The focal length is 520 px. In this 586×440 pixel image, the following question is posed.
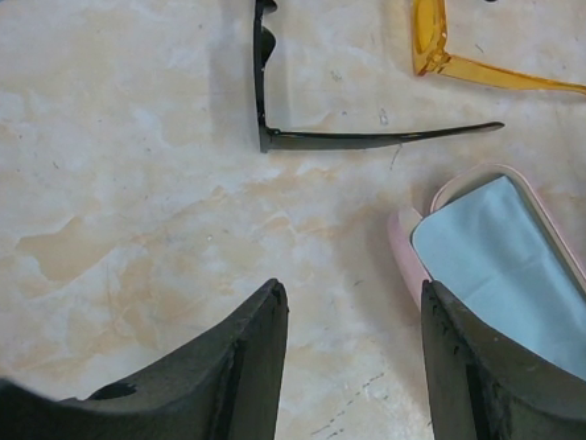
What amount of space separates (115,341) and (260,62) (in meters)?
0.16

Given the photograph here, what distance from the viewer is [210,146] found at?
0.29 meters

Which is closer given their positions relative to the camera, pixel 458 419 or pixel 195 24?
pixel 458 419

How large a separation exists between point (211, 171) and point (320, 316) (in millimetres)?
98

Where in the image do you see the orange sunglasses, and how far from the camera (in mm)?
[429,16], 303 mm

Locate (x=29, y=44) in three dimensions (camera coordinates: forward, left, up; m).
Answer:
(0.285, 0.137, 0.092)

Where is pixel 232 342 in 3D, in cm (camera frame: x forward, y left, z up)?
(9.9, 1.1, -2.3)

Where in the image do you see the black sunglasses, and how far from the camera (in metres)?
[268, 42], 0.288 metres

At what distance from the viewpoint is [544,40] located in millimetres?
347

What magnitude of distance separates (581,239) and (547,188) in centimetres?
4.0

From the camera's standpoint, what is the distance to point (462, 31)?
337mm

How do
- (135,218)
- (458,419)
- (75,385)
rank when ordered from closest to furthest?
(458,419) → (75,385) → (135,218)

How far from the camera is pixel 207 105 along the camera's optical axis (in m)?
0.29

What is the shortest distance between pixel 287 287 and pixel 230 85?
4.68 inches

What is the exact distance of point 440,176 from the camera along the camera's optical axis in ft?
1.01

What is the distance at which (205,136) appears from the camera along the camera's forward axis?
0.29 m

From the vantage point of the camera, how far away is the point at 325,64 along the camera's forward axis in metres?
0.31

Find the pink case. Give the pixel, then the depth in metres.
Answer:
[515, 274], 0.269 metres

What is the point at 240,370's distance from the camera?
3.65 inches

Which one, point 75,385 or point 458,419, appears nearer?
point 458,419
